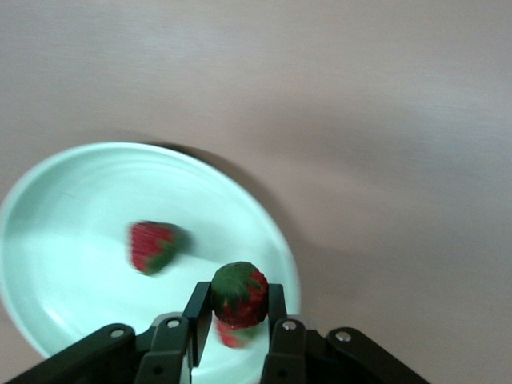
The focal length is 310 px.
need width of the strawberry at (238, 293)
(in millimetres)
About 27 mm
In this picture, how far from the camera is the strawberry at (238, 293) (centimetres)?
About 14.0 cm
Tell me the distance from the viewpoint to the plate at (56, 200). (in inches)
About 8.0 in
